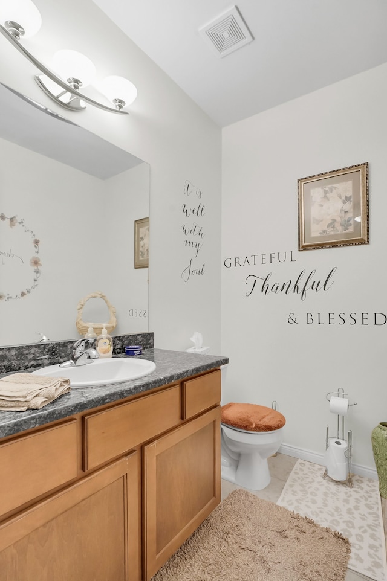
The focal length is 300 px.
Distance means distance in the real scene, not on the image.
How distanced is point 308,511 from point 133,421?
1314 mm

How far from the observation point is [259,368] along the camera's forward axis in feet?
8.21

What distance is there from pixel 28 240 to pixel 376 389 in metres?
2.26

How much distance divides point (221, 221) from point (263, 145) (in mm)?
710

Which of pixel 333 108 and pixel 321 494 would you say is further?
pixel 333 108

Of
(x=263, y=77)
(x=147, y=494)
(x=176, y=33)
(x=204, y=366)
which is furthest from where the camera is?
(x=263, y=77)

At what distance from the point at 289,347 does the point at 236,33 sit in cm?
212

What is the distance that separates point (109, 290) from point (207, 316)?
106 cm

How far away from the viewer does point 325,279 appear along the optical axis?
2.23m

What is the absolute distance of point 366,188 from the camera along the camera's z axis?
2.08 meters

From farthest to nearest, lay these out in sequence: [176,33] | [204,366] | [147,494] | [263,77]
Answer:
[263,77], [176,33], [204,366], [147,494]

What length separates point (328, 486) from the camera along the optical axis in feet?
6.40

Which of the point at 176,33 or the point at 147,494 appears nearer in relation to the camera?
the point at 147,494

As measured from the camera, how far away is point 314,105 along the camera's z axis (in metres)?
2.30

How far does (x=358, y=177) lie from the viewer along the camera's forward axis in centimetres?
211

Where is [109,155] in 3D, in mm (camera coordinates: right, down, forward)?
(-471, -755, 1695)

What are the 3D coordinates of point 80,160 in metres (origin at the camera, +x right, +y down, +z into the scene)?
(-0.58, -0.67, 1.56)

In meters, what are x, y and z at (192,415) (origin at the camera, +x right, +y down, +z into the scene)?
(0.00, 0.58, 1.41)

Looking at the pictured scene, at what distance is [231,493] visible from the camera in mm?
1851

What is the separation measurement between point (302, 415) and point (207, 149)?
7.46ft

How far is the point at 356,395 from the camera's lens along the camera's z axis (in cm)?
211

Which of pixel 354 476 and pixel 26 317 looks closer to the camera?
pixel 26 317

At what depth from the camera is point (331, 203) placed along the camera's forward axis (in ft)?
7.25
